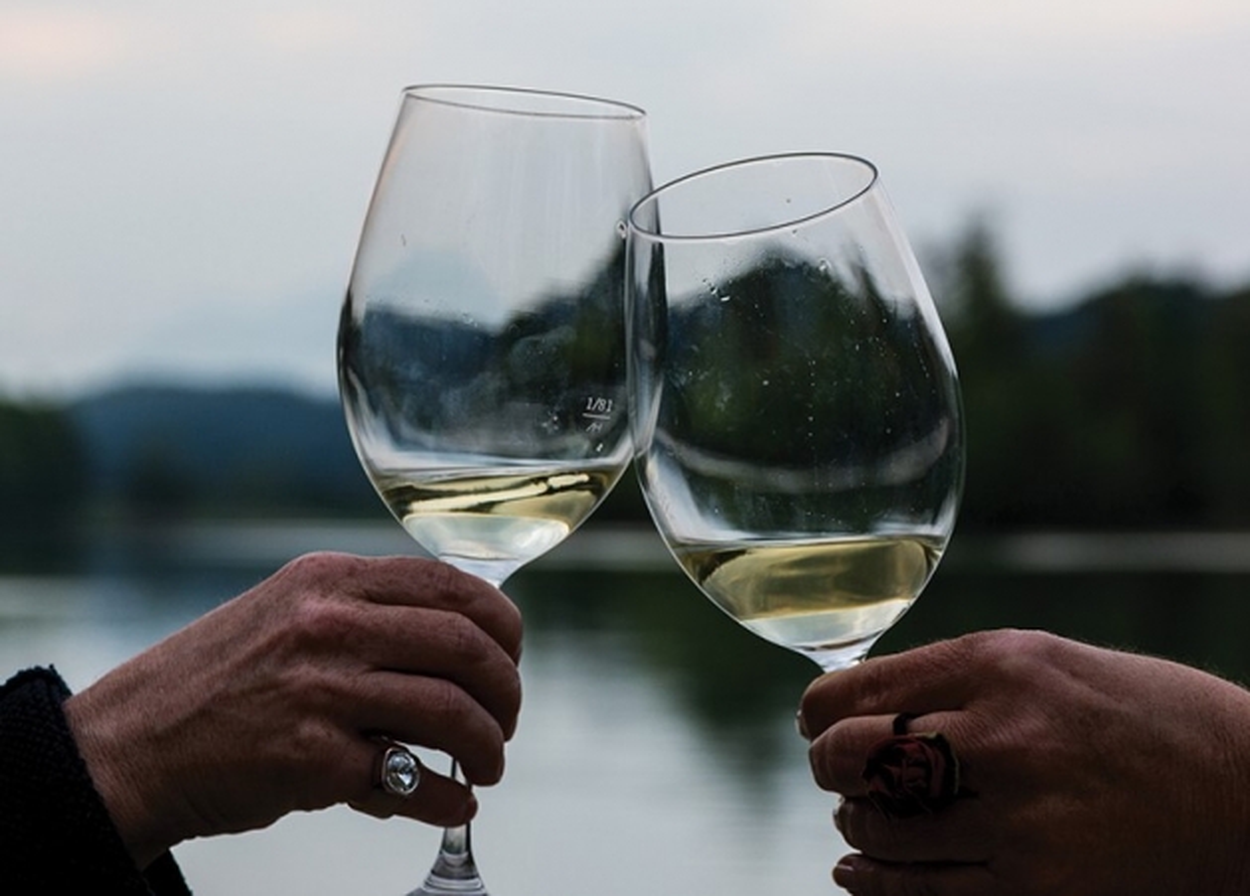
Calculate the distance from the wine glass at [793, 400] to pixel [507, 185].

Close to 11.0 centimetres.

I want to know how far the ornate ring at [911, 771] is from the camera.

About 73.2 centimetres.

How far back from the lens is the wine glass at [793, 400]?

Maybe 72.9 centimetres.

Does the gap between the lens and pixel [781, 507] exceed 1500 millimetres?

No

